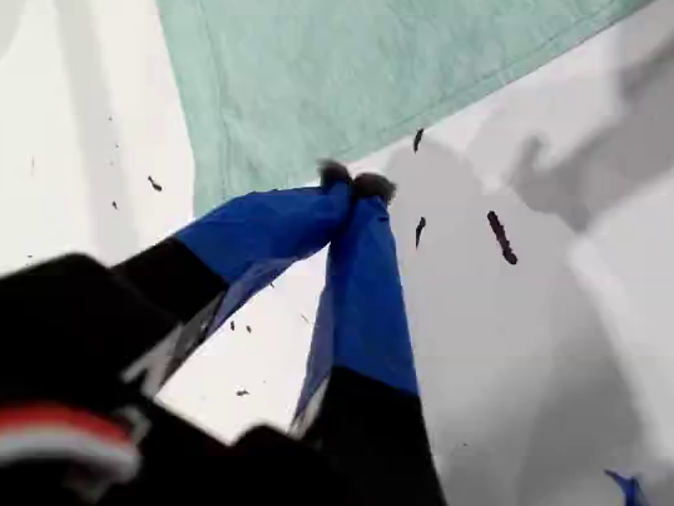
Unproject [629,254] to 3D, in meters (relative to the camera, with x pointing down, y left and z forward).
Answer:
(0.000, -0.069, 0.145)

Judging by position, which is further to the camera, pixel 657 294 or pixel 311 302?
pixel 311 302

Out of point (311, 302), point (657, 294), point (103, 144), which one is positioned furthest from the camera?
point (103, 144)

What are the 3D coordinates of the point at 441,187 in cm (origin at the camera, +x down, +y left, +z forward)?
(-1.9, -2.9, 17.2)

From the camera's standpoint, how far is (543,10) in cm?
14.8

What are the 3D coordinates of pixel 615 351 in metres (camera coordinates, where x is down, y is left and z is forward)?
(0.024, -0.068, 0.151)

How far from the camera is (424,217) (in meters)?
0.176

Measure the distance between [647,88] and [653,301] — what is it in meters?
0.049

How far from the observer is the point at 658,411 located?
0.483ft

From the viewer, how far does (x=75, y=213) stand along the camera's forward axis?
0.303m

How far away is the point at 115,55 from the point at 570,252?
0.689ft

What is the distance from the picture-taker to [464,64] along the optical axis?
162 mm

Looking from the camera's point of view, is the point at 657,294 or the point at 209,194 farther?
the point at 209,194

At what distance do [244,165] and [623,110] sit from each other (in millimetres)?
127

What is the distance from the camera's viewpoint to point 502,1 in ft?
0.504

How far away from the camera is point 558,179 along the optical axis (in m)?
0.152

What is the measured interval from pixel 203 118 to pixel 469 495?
0.161 metres

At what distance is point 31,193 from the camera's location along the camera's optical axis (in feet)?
1.075

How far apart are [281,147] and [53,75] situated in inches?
6.21

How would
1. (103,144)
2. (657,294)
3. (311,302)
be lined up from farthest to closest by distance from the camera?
(103,144)
(311,302)
(657,294)

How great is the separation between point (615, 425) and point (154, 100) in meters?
0.206

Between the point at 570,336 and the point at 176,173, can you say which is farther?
the point at 176,173

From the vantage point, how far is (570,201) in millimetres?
151
